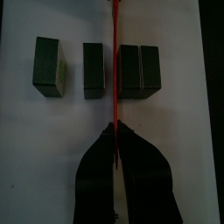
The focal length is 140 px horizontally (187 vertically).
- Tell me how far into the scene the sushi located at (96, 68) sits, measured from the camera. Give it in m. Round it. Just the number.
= 0.11
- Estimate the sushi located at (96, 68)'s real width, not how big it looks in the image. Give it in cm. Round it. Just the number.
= 2
